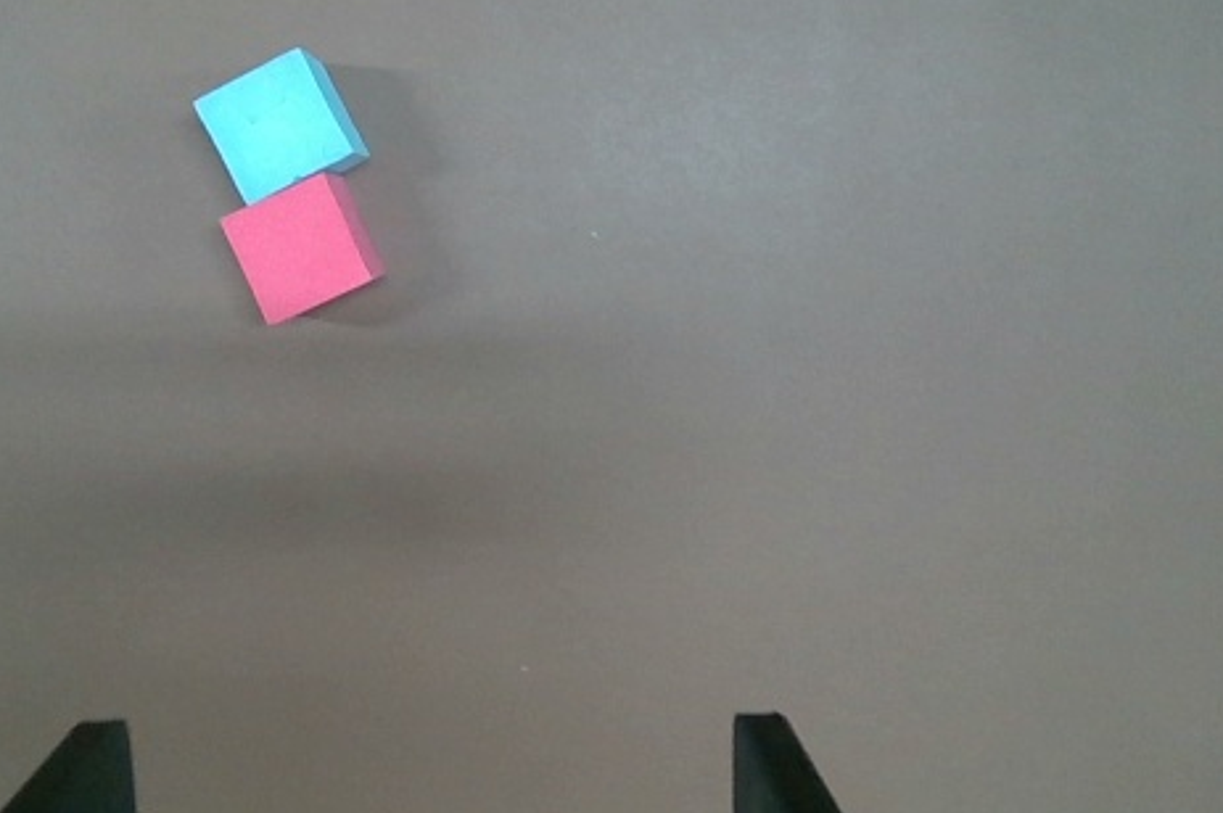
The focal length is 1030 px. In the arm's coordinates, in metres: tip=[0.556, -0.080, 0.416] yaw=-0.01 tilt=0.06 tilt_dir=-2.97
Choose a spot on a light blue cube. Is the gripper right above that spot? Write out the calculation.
Light blue cube: at (276, 122)
Spot straight below the gripper: (522, 369)
Gap right in the image ≈ -0.119 m
Gap up in the image ≈ 0.133 m
Image right, in the arm's axes = (cos(yaw), sin(yaw)) = (cos(-0.01), sin(-0.01)) = (1.000, -0.010)
Image up, in the arm's axes = (-sin(yaw), cos(yaw)) = (0.010, 1.000)
Move = gap right × image right + gap up × image up = -0.119 × (1.000, -0.010) + 0.133 × (0.010, 1.000) = (-0.118, 0.134) m
New position = tip + move = (0.556, -0.080) + (-0.118, 0.134) = (0.438, 0.054) m
Length of the move = √((-0.118)² + 0.134²) = 0.179 m
Lined up (within 0.02 m)? 0.179 ≥ 0.02, so no
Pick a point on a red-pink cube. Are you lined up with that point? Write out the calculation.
Red-pink cube: at (299, 241)
Spot straight below the gripper: (522, 369)
Gap right in the image ≈ -0.110 m
Gap up in the image ≈ 0.074 m
Image right, in the arm's axes = (cos(yaw), sin(yaw)) = (cos(-0.01), sin(-0.01)) = (1.000, -0.010)
Image up, in the arm's axes = (-sin(yaw), cos(yaw)) = (0.010, 1.000)
Move = gap right × image right + gap up × image up = -0.110 × (1.000, -0.010) + 0.074 × (0.010, 1.000) = (-0.109, 0.075) m
New position = tip + move = (0.556, -0.080) + (-0.109, 0.075) = (0.447, -0.005) m
Length of the move = √((-0.109)² + 0.075²) = 0.132 m
Lined up (within 0.02 m)? 0.132 ≥ 0.02, so no
